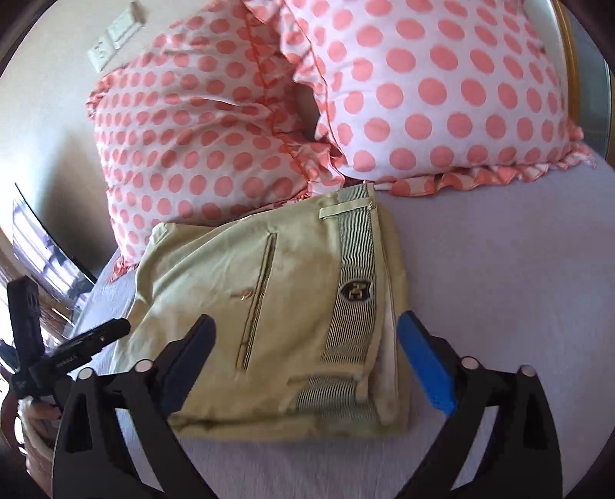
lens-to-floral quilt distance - not in the image
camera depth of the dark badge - 157 mm
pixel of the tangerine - tangerine not visible
